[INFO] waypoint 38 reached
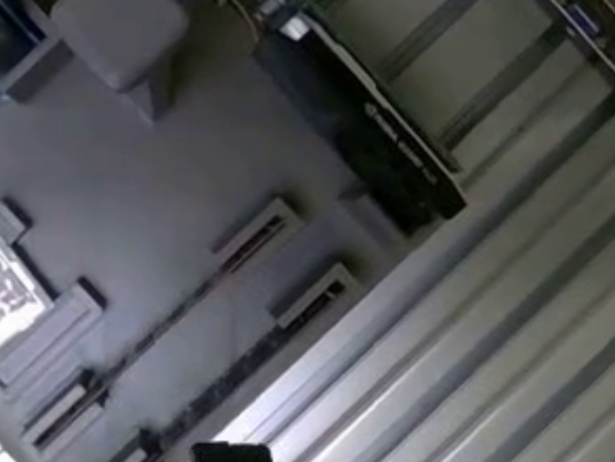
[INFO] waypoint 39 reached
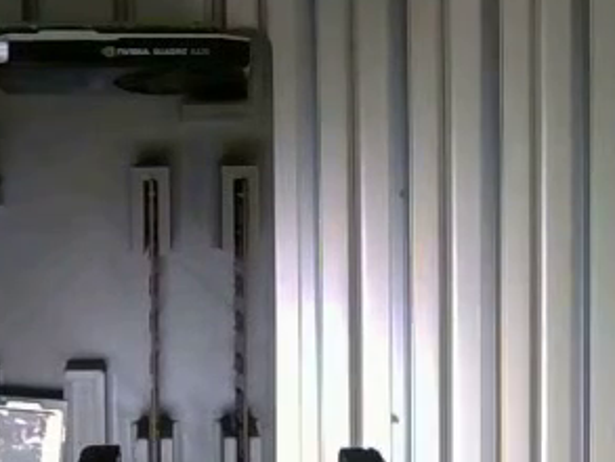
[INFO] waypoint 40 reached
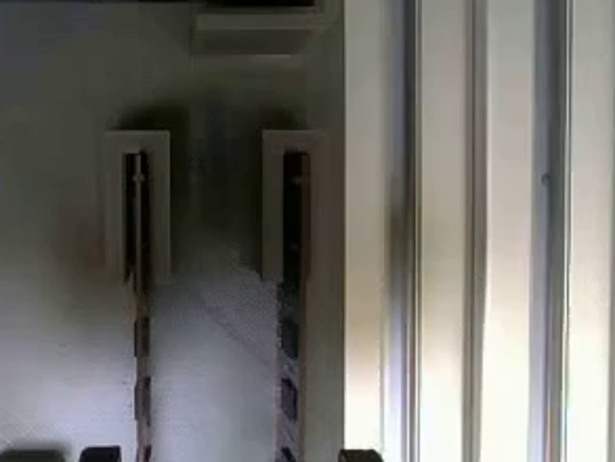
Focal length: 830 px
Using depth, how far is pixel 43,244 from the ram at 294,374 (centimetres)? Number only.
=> 7.1
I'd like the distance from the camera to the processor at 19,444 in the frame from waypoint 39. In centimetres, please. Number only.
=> 33.3
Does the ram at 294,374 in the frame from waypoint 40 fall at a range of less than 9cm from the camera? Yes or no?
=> no
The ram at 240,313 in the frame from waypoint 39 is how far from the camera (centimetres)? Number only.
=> 35.5
